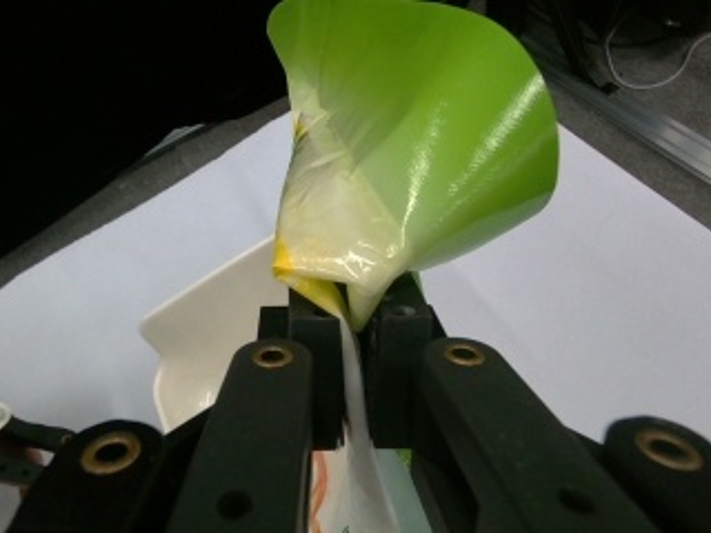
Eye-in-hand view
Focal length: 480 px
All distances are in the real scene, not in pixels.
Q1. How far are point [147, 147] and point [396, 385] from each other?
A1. 53.3in

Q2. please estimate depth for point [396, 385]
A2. It's roughly 3.3in from the lens.

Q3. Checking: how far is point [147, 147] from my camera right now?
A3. Roughly 49.7in.

